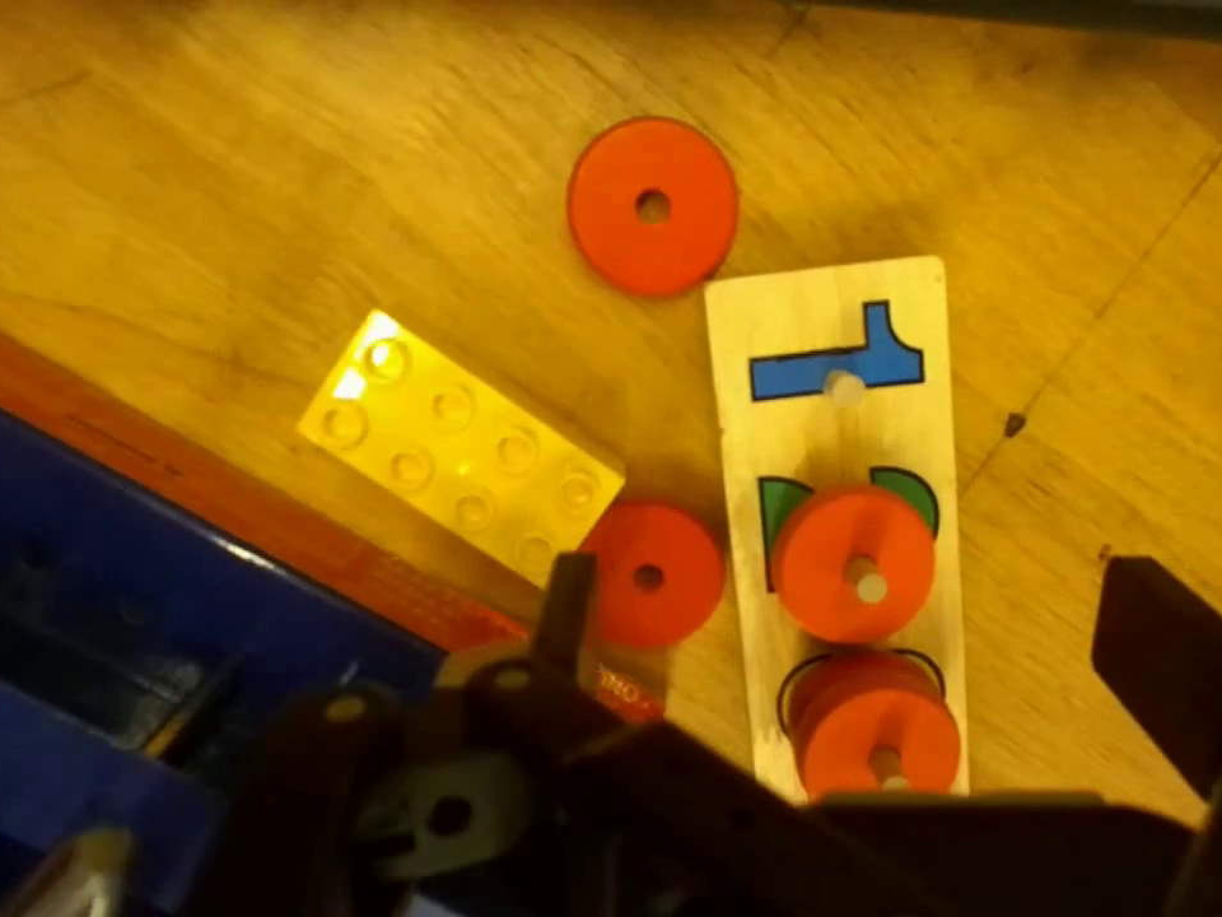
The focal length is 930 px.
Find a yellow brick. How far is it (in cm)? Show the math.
Location: (457, 438)
Edges: (335, 369), (587, 530)
Apparent size = sqrt((587 - 335)^2 + (530 - 369)^2) = 299 px
Actual size: about 6.2 cm
Depth = focal length * actual size / apparent size = 930 * 6.2 / 299 = 19.3 cm
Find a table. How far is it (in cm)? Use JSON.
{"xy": [1195, 256], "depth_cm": 21.5}
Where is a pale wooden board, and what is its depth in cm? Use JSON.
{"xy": [775, 306], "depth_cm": 19.9}
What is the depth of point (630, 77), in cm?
19.7
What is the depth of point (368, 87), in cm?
19.5
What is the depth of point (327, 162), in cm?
19.8
